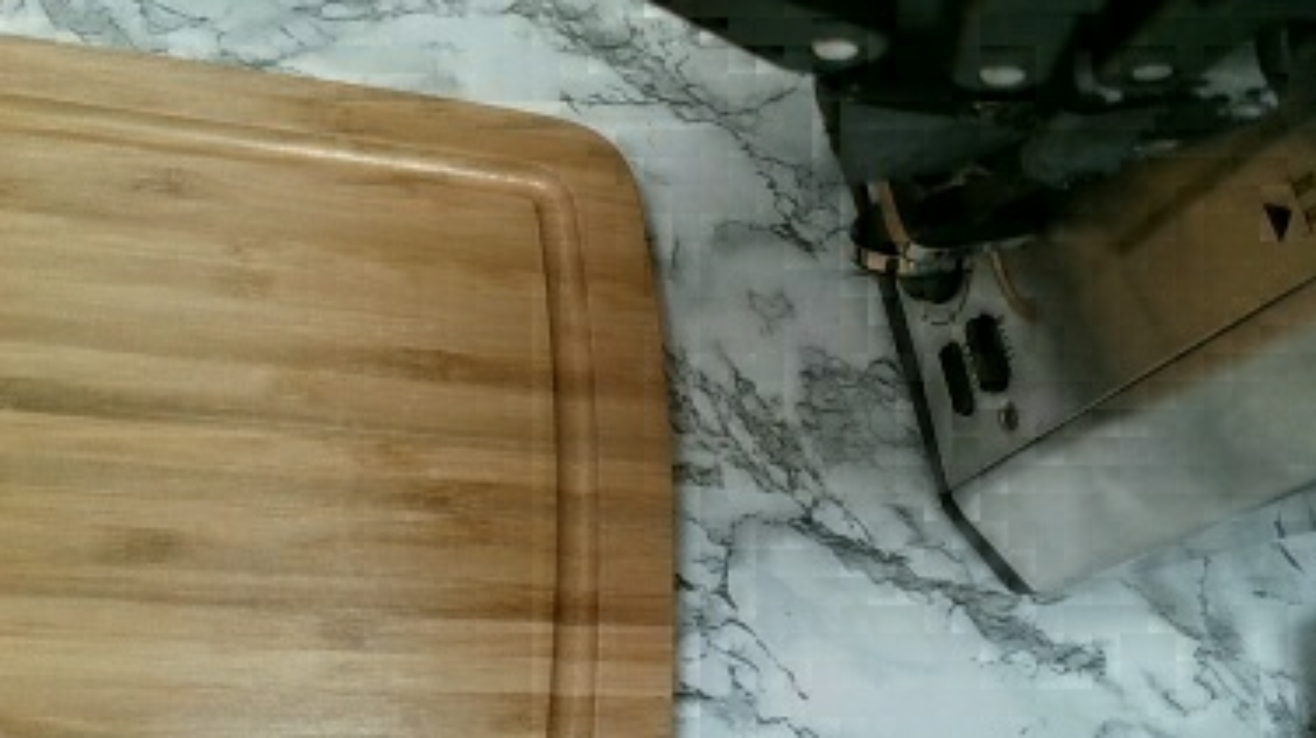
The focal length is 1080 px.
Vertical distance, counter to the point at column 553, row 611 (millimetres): 17
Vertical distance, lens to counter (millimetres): 256
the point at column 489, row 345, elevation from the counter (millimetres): 18
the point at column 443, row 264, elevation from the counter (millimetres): 19
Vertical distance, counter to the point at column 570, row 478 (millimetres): 16
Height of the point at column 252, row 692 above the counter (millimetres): 19
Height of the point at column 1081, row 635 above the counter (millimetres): 0
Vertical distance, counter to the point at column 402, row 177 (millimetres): 19
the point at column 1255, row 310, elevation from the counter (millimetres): 132
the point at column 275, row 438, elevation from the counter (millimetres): 19
